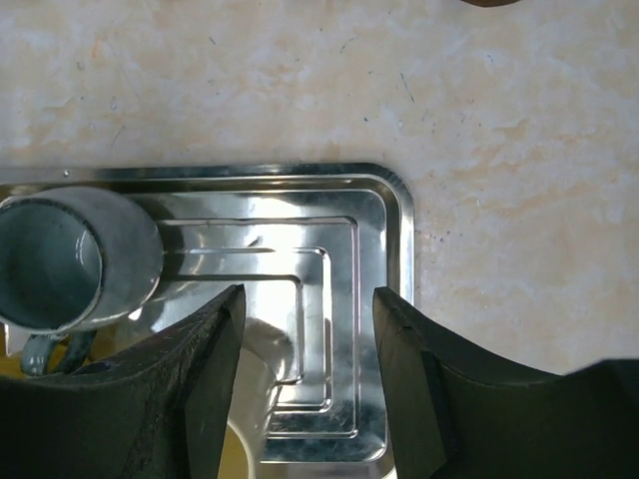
Sideways distance, fingertips to the grey cup at 70,259?
Answer:
7.0 in left
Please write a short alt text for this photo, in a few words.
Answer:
Gripper above cups on a table
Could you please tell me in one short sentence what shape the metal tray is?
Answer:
The tray looks rectangular with rounded corners.
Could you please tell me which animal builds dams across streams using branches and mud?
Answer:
The beaver
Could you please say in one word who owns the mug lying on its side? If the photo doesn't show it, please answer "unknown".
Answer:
Unknown
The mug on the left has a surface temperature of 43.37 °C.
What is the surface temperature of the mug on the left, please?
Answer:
43.37 °C
